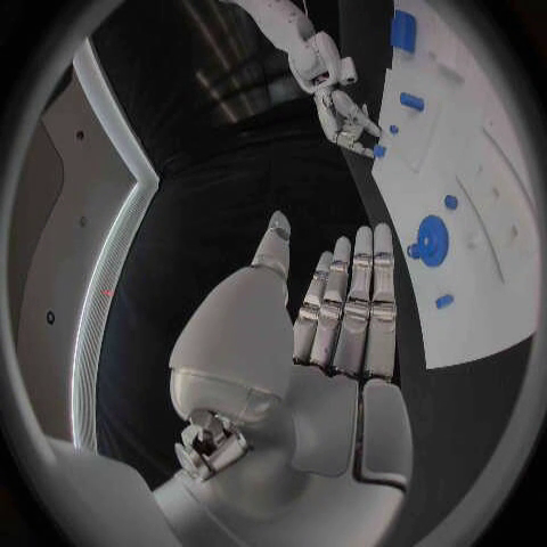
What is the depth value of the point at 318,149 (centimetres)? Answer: 125.6 centimetres.
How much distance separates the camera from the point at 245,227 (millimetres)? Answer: 948 millimetres.
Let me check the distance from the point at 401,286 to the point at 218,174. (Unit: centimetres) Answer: 149.5 centimetres.
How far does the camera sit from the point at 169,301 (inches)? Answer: 31.0 inches.
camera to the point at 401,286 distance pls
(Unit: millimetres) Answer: 268 millimetres.
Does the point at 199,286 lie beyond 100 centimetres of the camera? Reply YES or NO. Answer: NO.
